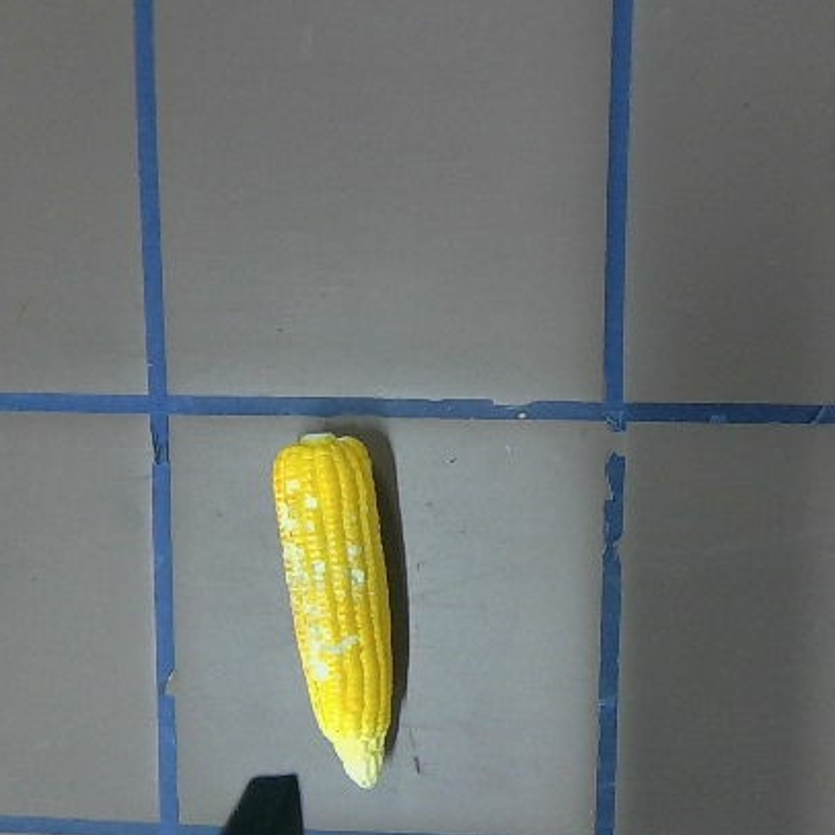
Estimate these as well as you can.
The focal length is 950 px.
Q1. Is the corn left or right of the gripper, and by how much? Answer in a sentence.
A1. I need to move sideways to line up with the corn, and the move is 99 mm left.

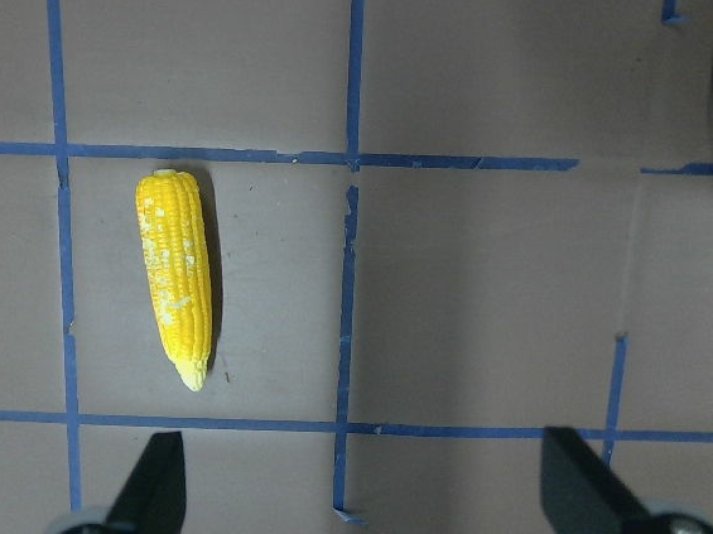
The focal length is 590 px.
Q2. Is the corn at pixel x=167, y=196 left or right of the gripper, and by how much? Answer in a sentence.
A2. I need to move sideways to line up with the corn, and the move is 123 mm left.

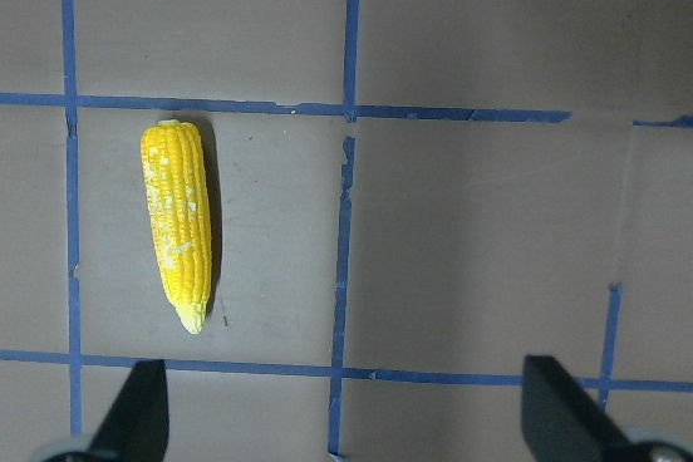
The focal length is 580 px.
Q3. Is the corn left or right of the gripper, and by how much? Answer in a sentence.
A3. I need to move sideways to line up with the corn, and the move is 106 mm left.

